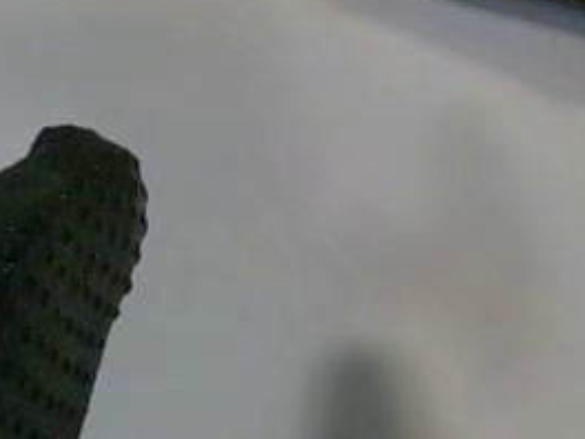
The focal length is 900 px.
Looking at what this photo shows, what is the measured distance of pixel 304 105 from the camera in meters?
0.208

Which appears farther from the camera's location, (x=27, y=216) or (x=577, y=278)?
(x=577, y=278)

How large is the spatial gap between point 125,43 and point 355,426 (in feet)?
0.397

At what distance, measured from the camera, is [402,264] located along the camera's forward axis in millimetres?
175

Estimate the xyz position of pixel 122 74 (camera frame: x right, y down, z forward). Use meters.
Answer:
(-0.041, -0.036, 0.220)

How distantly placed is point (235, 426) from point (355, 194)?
2.18 inches

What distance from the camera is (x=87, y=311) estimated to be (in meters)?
0.089

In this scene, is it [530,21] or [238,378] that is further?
[530,21]

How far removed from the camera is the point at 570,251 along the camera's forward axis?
0.568 feet

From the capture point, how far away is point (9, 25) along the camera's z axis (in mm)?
236

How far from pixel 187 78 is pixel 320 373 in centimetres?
8.8

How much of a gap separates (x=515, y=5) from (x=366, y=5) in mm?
40

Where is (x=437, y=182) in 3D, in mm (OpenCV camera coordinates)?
(31, -8, 188)

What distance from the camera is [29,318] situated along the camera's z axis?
0.077 m

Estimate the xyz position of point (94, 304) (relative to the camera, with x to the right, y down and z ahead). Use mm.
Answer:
(-19, 8, 90)

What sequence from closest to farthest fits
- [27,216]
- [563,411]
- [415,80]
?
[27,216] < [563,411] < [415,80]

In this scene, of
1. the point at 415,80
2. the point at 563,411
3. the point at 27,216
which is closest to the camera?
the point at 27,216

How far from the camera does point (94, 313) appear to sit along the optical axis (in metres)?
0.090

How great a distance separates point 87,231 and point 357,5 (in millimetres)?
159

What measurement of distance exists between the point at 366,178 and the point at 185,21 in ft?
0.246

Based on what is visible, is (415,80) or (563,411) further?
(415,80)

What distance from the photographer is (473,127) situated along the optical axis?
19.9cm

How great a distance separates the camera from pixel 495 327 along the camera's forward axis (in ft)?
0.539
